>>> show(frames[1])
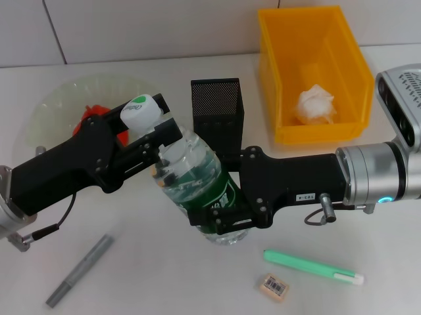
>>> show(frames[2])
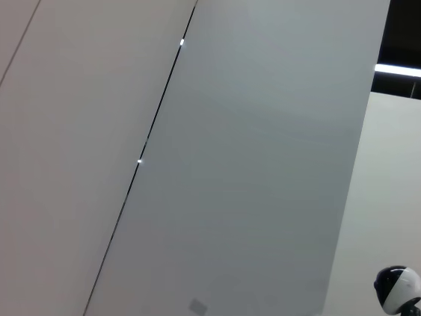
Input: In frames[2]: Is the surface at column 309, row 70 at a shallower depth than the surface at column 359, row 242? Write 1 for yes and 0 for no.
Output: 1
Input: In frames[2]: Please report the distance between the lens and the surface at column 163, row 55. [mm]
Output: The surface at column 163, row 55 appears at a camera distance of 913 mm.
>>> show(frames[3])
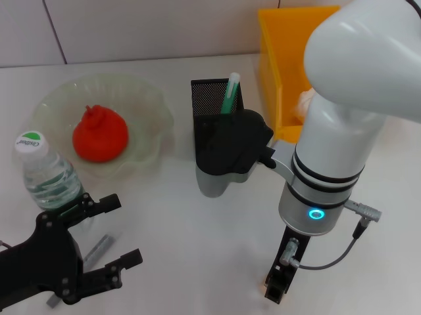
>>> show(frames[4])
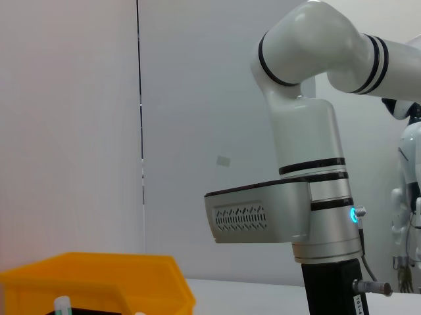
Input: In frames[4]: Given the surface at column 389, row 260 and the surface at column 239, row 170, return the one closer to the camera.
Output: Comparing the surface at column 389, row 260 with the surface at column 239, row 170, the nearer to the camera is the surface at column 239, row 170.
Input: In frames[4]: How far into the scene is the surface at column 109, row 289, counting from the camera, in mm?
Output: In camera coordinates, the surface at column 109, row 289 has a depth of 449 mm.
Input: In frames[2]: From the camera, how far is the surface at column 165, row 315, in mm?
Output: Measured from the camera, the surface at column 165, row 315 is 795 mm away.
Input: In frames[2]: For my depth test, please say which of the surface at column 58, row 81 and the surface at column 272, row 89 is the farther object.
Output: Ranking the surface at column 58, row 81 and the surface at column 272, row 89 by depth, the farther comes out as the surface at column 272, row 89.
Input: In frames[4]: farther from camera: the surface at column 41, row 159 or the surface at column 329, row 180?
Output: Seen from the camera, of the surface at column 41, row 159 and the surface at column 329, row 180 the further one is the surface at column 41, row 159.
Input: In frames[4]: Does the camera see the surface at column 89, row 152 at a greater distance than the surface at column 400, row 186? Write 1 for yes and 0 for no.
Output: 0
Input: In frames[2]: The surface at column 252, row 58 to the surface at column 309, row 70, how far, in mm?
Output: The distance from the surface at column 252, row 58 to the surface at column 309, row 70 is 117 mm.
